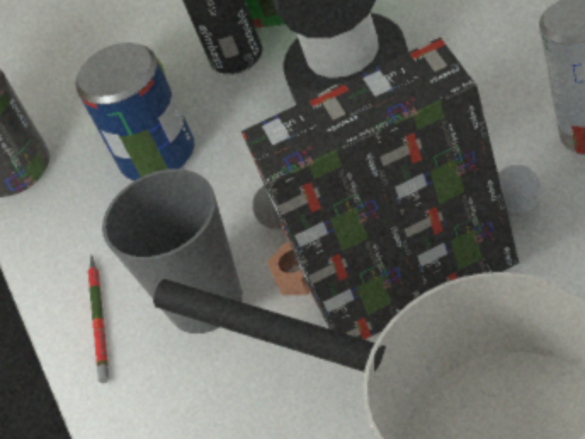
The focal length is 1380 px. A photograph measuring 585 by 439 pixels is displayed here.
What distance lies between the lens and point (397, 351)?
97.8 cm

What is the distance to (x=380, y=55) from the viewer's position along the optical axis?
4.056 ft

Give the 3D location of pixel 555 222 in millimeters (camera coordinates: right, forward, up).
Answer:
(212, 1103, -2)

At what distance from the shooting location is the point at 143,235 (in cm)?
112.0

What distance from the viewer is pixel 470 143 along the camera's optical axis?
3.205 ft

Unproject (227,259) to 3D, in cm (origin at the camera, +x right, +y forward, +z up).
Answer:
(-5.1, 109.2, -3.2)

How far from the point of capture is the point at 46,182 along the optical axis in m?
1.30

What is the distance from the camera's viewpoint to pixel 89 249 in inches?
48.31

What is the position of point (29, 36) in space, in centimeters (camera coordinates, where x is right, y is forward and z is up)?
(-27.1, 145.2, 18.9)

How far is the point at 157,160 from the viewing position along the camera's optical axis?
1.24m

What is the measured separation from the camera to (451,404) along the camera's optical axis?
1.01 metres

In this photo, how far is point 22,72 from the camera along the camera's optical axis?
141.6cm
